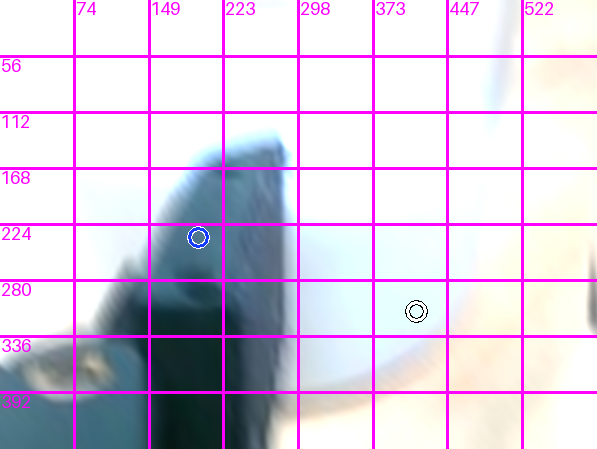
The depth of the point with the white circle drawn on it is 153 millimeters.
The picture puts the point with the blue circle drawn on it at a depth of 87 millimeters.
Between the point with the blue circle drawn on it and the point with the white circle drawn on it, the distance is 73 millimeters.
